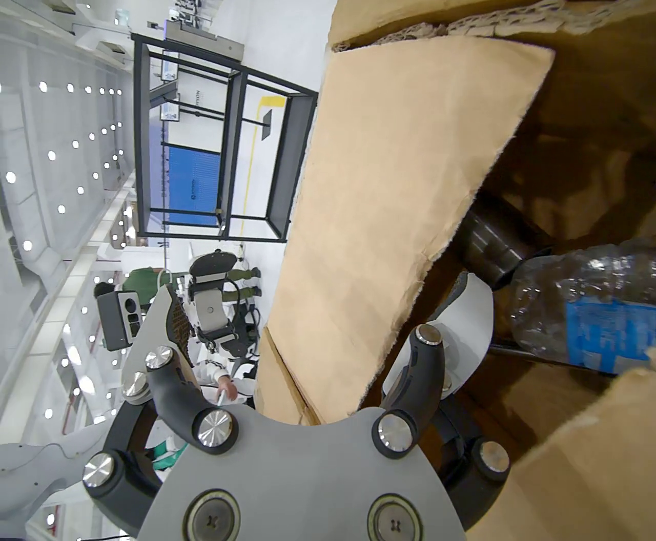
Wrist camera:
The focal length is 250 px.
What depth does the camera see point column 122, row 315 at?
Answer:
~27.6 cm
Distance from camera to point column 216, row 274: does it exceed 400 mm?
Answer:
No
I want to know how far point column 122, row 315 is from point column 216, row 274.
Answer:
~11.0 cm
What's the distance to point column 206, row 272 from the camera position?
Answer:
~31.9 cm
